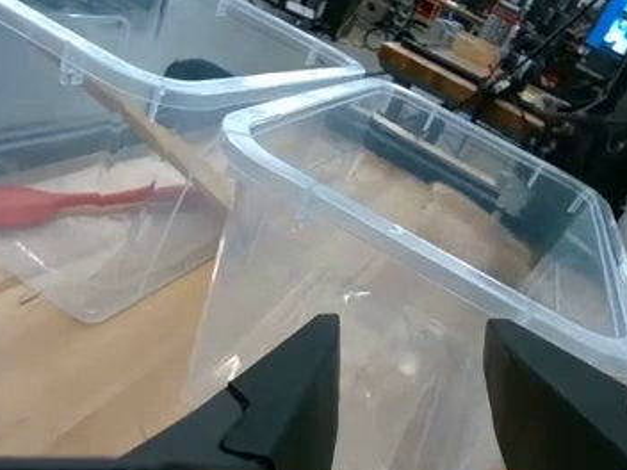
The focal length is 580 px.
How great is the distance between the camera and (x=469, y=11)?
382.4 cm

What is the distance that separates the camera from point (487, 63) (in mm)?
2737

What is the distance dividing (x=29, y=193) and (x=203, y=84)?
0.12m

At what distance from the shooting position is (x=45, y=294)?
0.34 meters

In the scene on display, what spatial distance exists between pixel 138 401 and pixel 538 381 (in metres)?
0.26

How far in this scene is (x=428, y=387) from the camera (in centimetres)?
23.7

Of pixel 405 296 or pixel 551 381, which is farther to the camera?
pixel 405 296

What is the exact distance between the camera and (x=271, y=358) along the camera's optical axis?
0.280 feet

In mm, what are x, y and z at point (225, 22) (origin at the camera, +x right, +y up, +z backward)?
(-71, 174, -484)

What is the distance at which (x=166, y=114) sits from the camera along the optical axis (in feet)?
0.81

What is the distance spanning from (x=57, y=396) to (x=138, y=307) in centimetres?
8.9

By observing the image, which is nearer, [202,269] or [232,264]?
[232,264]

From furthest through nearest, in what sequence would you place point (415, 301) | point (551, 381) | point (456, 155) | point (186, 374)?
point (456, 155)
point (186, 374)
point (415, 301)
point (551, 381)

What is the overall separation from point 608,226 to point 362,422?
7.51 inches

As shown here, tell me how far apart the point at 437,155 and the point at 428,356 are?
23.4 centimetres

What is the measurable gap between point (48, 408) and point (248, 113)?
0.545ft

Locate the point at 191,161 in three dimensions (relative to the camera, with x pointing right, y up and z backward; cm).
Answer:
(-5.7, 3.5, -28.2)

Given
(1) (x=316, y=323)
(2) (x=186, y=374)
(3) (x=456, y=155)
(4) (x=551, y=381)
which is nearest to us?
(4) (x=551, y=381)

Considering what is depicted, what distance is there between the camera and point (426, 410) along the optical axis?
24.3 cm

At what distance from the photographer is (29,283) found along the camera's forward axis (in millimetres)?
343

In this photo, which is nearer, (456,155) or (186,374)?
(186,374)

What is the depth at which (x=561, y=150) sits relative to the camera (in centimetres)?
54.3

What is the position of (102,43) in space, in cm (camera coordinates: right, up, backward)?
(-15.4, 14.1, -44.2)
